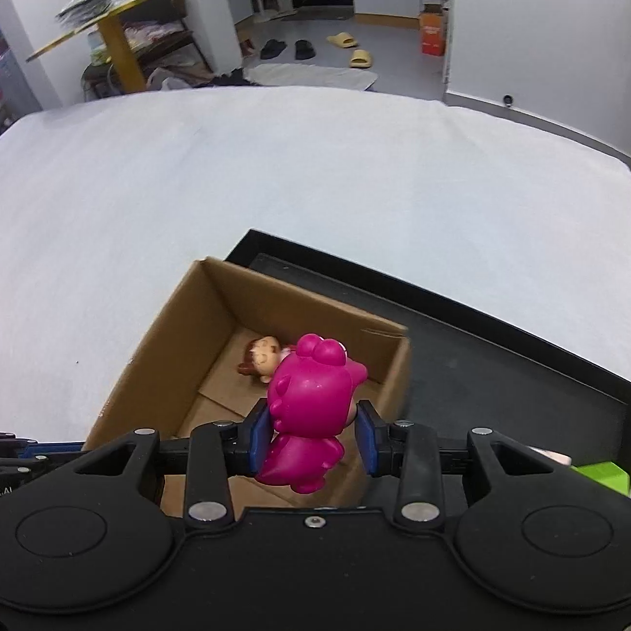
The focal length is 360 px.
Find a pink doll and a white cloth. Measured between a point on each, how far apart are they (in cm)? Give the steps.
Pink doll: at (313, 384), depth ≈ 12.0 cm
White cloth: at (74, 228), depth ≈ 45.8 cm
Offset across the image ≈ 41.0 cm
Depth offset = 45.8 - 12.0 = 33.8 cm
Total distance = √(offset across the image² + depth offset²) = √(41.0² + 33.8²) = 53.1 cm
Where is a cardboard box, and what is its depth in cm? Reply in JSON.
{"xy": [181, 380], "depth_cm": 26.9}
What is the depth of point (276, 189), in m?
0.429
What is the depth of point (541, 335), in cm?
29.4
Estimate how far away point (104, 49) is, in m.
1.083
